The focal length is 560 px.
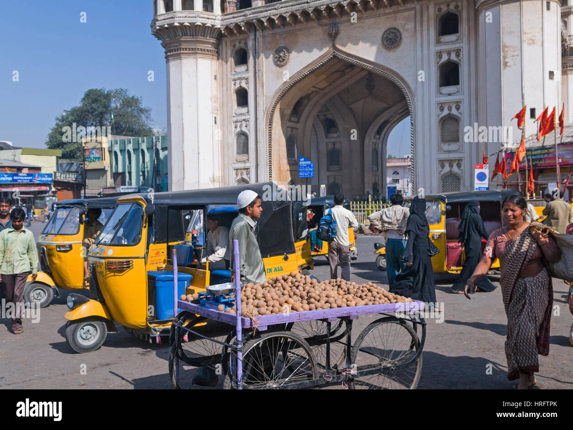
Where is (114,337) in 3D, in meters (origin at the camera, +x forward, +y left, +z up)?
(6.90, 2.11, -1.51)

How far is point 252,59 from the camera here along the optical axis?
2849cm

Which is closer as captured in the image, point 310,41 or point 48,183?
point 310,41

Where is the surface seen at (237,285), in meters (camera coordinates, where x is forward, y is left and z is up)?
(3.72, 0.32, -0.47)

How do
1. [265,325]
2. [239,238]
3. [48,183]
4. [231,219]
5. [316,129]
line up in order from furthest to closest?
[48,183] > [316,129] > [231,219] > [239,238] > [265,325]

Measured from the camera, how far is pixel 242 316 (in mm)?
3793

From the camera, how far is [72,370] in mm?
5434

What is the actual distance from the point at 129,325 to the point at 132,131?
71.1 meters

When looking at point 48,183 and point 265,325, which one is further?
point 48,183

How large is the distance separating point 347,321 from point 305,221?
569 cm

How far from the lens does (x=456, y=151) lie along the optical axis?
23966 millimetres

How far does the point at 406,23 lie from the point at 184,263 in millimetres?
21393

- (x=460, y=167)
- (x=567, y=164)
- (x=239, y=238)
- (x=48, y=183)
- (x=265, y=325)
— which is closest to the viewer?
(x=265, y=325)

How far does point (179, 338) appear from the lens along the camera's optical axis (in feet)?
14.5

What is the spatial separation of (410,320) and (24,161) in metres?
54.9

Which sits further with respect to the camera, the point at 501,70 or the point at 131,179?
the point at 131,179

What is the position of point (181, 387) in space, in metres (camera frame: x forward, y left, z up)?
(4.63, 0.86, -1.42)

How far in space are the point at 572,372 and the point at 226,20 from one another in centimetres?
2654

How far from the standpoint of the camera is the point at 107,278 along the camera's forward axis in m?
5.99

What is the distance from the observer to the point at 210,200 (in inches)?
262

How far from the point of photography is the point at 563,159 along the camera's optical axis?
1887 cm

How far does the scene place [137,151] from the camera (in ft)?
156

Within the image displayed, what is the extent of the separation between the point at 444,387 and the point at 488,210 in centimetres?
798
